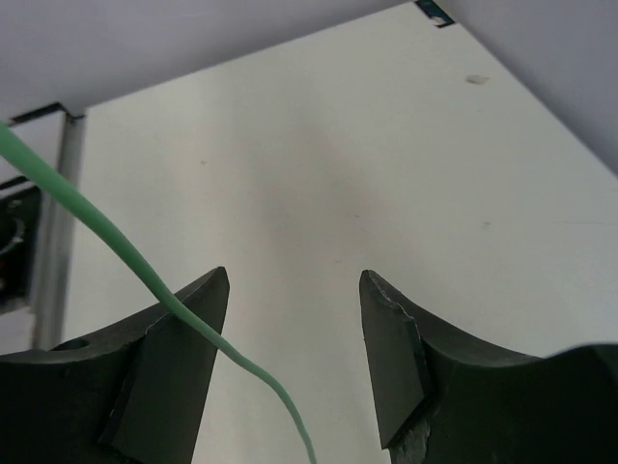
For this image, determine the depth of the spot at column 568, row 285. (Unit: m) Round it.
0.39 metres
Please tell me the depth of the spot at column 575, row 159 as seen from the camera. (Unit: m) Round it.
0.47 metres
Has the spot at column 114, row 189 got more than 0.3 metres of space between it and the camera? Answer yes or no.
yes
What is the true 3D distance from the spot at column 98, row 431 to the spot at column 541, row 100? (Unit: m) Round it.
0.65 metres
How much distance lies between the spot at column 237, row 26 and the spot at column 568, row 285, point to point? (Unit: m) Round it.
0.68 metres
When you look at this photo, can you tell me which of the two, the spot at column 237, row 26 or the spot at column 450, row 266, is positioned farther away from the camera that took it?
the spot at column 237, row 26
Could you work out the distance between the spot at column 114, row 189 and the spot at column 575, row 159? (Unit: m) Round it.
0.65 metres
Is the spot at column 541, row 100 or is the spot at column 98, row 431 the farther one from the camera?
the spot at column 541, row 100
